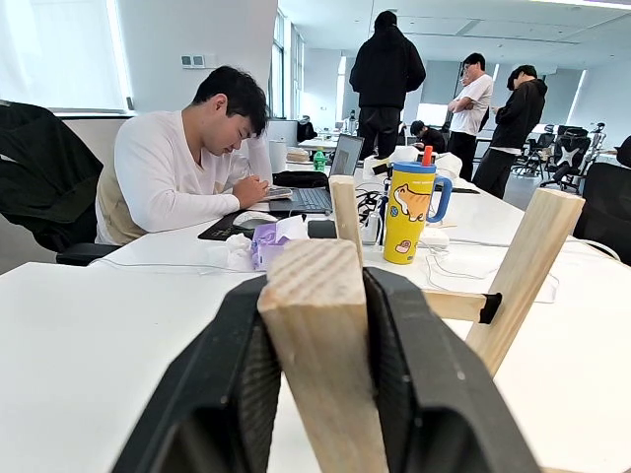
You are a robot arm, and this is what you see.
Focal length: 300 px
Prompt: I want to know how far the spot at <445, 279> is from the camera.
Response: 49.6 centimetres.

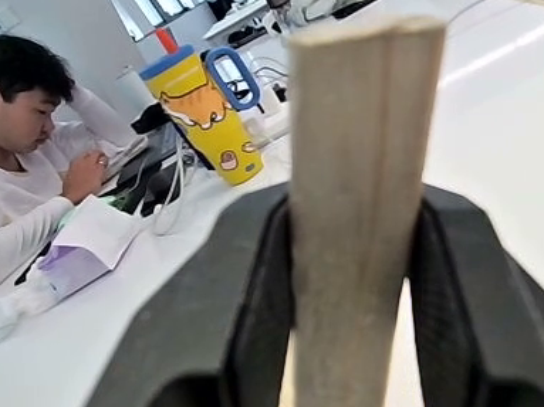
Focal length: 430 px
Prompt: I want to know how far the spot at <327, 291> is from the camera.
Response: 8.6 centimetres.

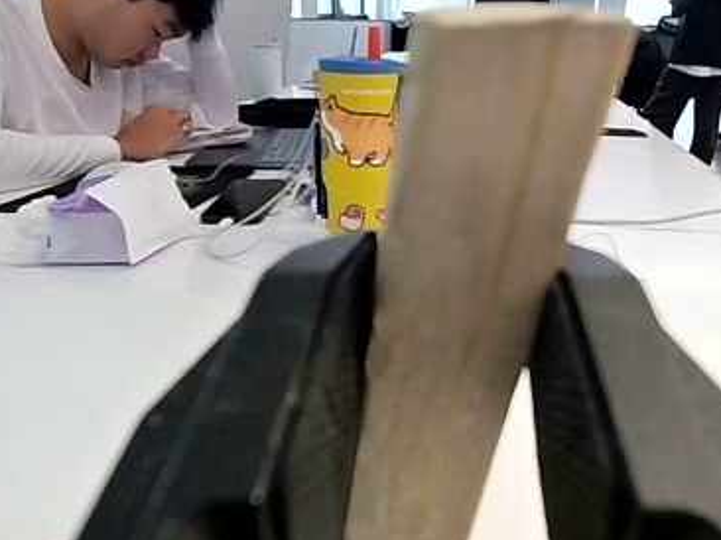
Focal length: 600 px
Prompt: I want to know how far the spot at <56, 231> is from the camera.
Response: 57.3 centimetres.

